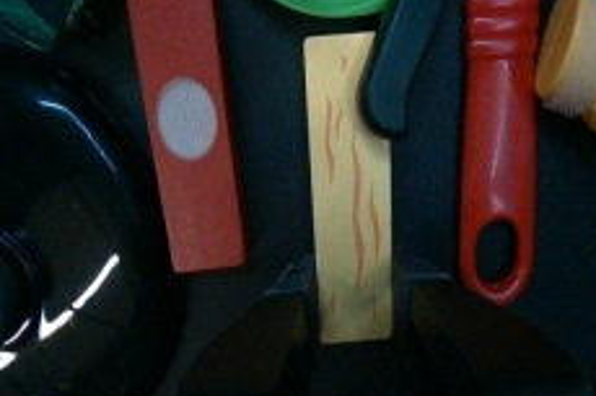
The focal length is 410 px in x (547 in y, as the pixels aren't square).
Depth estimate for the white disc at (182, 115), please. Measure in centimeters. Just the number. 12.1
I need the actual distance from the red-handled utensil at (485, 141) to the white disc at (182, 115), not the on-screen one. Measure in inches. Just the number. 3.6
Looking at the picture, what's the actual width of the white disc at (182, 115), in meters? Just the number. 0.018
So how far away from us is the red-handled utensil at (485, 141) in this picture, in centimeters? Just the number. 12.3
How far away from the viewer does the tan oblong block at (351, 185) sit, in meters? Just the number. 0.124
